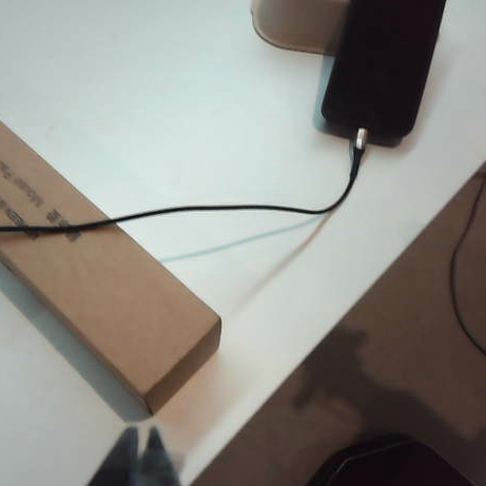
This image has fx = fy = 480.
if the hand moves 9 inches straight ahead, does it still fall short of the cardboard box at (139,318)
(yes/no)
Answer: No.
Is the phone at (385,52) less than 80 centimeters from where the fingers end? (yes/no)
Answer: Yes.
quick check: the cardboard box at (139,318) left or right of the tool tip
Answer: Left.
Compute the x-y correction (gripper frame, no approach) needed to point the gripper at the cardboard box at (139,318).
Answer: 0.9 inches to the left / 3.6 inches down.
